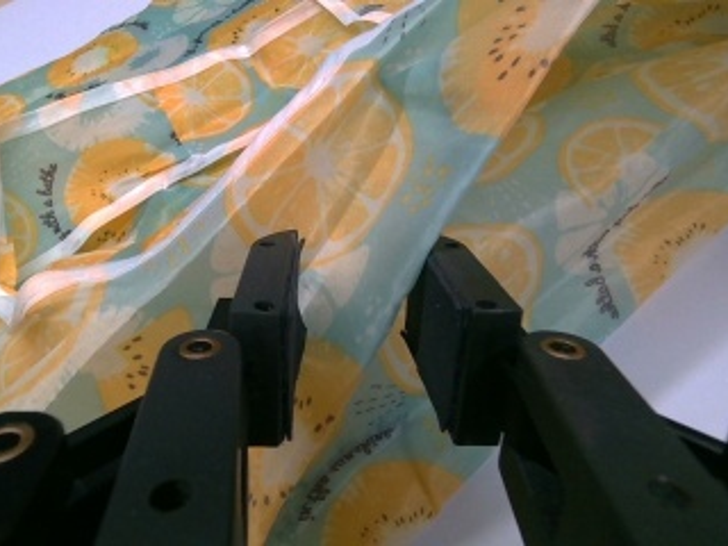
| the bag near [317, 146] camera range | 0.123 meters. |
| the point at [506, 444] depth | 0.080 meters. |
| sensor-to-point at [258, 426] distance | 0.082 meters. |
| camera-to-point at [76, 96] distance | 0.184 meters. |
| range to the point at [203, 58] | 0.202 meters. |
